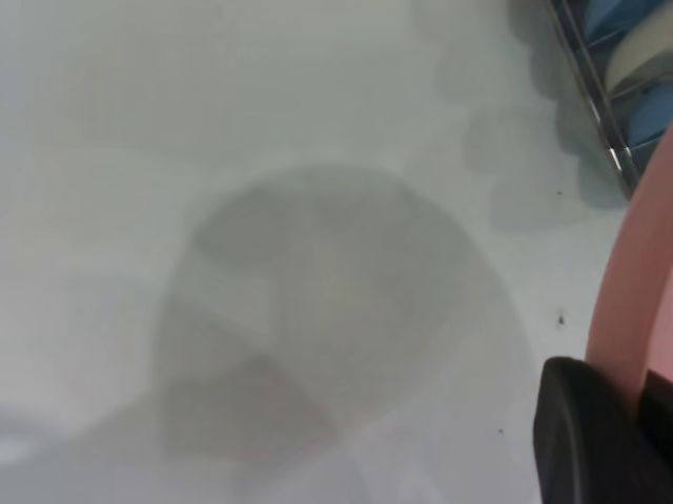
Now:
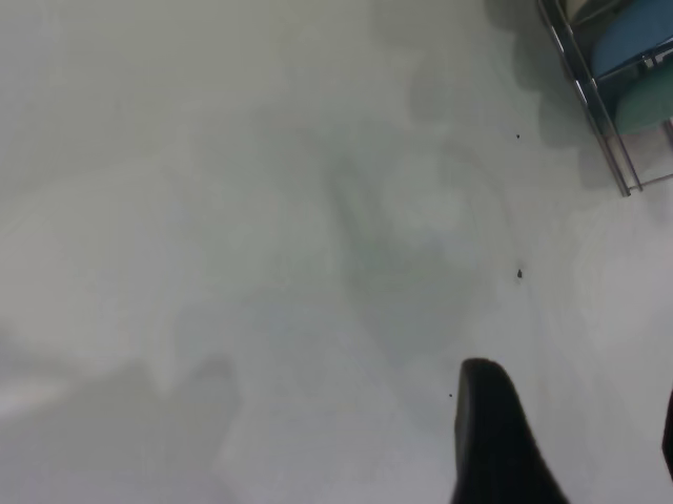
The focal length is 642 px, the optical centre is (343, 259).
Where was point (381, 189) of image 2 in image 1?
[439, 225]
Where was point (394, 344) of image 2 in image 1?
[447, 373]
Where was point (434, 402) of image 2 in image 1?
[482, 434]
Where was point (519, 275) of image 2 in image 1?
[561, 321]
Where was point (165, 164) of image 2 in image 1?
[256, 179]
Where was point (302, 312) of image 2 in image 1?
[366, 330]
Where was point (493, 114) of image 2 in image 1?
[538, 171]
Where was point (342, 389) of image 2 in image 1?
[399, 408]
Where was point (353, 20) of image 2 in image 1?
[420, 73]
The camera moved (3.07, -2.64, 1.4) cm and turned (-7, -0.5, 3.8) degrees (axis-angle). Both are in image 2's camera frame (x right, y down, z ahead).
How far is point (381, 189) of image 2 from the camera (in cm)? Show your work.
In image 1: (439, 225)
Lens distortion: small
With the camera's turn undone = (439, 225) rotated by (7, 0.5, -3.8) degrees = (441, 139)
Shift in x = 441 − 381 = 60 px
Pixels from centre = 441 − 343 = 98 px
Depth = (focal length × move right − pixels from centre × move ahead) / shift = (642 × 3.07 − 98 × 1.4) / 60 = (1970.94 − 137.2) / 60 = 1833.74 / 60 = 30.6 cm
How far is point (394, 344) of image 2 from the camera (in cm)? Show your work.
In image 1: (447, 373)
Lens distortion: small
With the camera's turn undone = (447, 373) rotated by (7, 0.5, -3.8) degrees = (456, 286)
Shift in x = 456 − 394 = 62 px
Pixels from centre = 456 − 343 = 113 px
Depth = (focal length × move right − pixels from centre × move ahead) / shift = (642 × 3.07 − 113 × 1.4) / 62 = (1970.94 − 158.2) / 62 = 1812.74 / 62 = 29.2 cm
